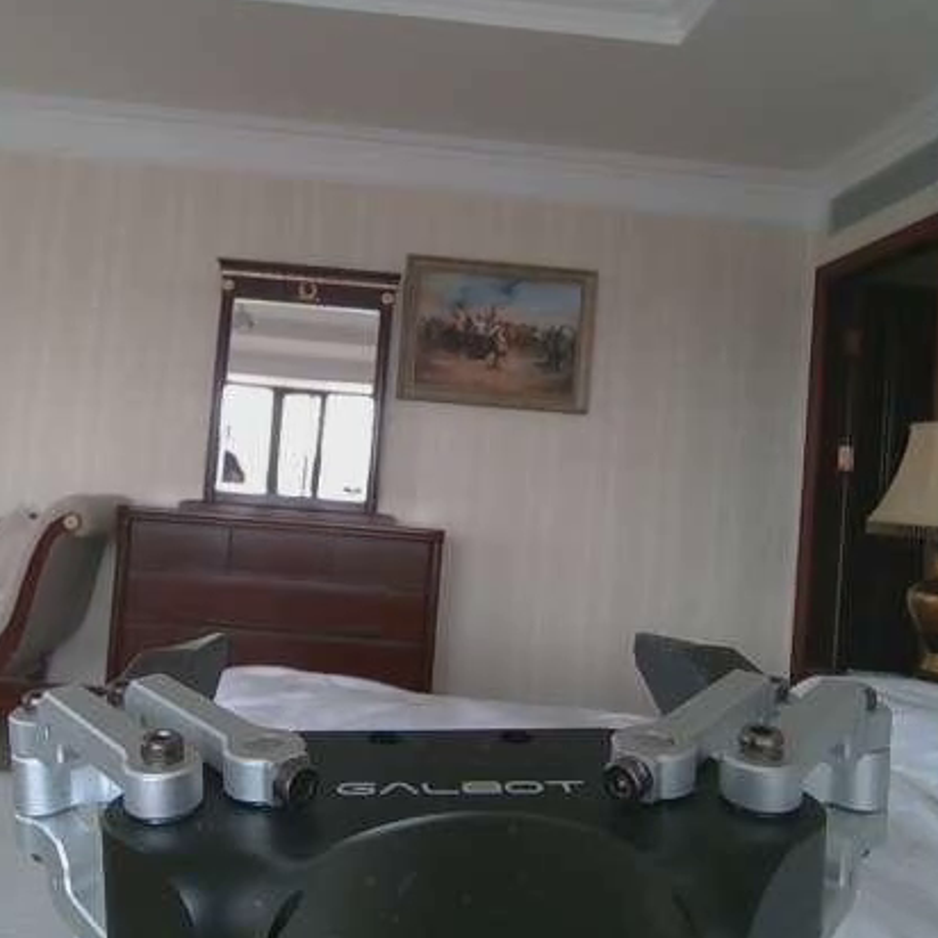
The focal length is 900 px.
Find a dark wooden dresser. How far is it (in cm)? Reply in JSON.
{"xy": [313, 593], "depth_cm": 318.9}
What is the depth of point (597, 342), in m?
3.786
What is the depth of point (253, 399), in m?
3.649
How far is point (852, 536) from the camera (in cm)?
360.2
